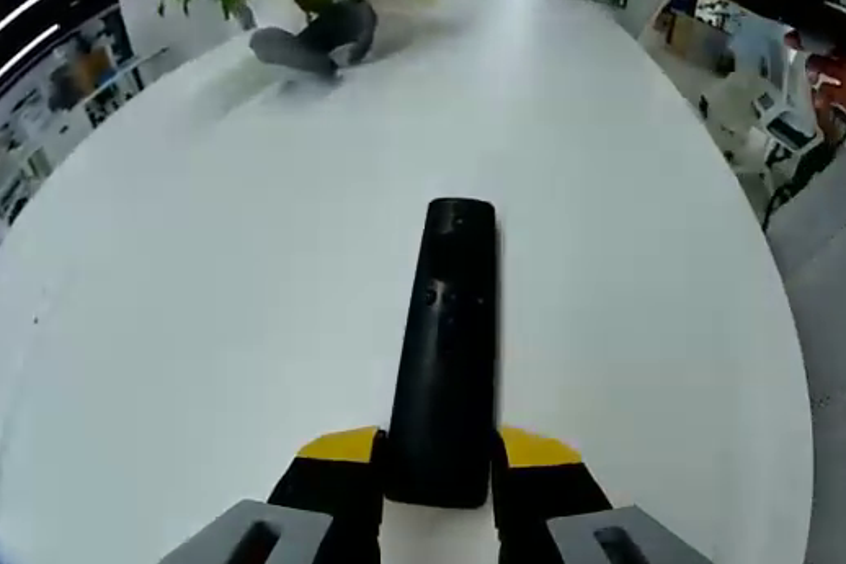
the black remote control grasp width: 35 mm
